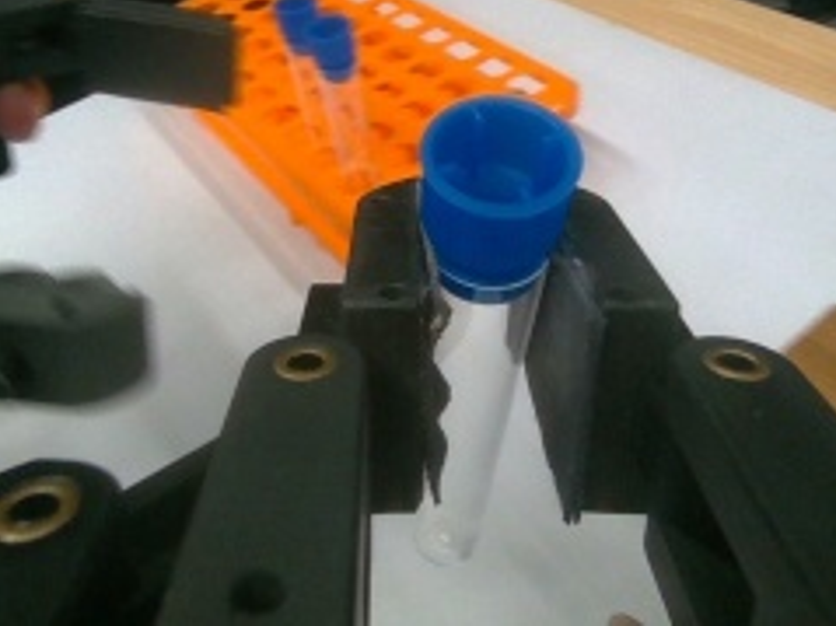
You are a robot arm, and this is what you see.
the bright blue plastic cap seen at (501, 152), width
0.013 m
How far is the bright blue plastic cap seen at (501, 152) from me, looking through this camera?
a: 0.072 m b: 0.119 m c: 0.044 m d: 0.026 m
a
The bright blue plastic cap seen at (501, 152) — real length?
0.018 m
